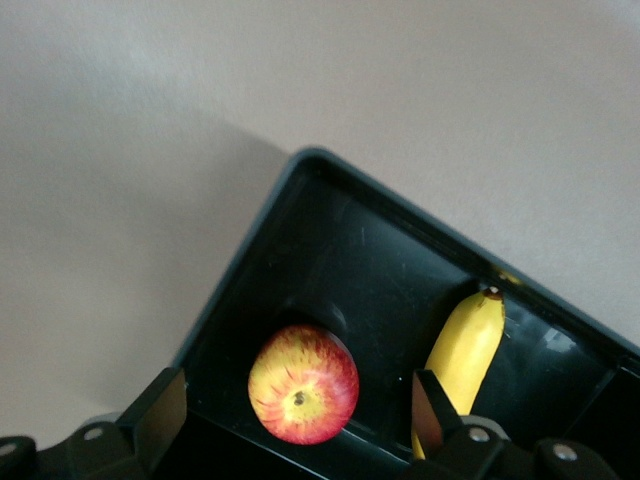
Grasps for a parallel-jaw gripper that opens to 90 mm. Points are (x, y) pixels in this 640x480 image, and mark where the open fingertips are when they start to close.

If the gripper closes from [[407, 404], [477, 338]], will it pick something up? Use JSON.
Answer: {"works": false, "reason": "finger_hits_object"}

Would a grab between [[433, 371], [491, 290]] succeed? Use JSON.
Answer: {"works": false, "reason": "slips"}

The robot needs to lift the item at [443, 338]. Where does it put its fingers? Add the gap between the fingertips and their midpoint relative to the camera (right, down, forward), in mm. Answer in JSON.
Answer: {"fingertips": [[411, 334], [500, 346]], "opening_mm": 71, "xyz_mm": [102, 74, 296]}

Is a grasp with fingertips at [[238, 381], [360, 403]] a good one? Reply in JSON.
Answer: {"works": true}

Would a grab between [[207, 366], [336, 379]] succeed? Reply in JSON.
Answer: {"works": false, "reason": "finger_hits_object"}

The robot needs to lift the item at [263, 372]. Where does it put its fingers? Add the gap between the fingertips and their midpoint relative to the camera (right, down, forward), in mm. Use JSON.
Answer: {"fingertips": [[240, 371], [369, 379]], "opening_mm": 90, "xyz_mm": [-13, 92, 270]}

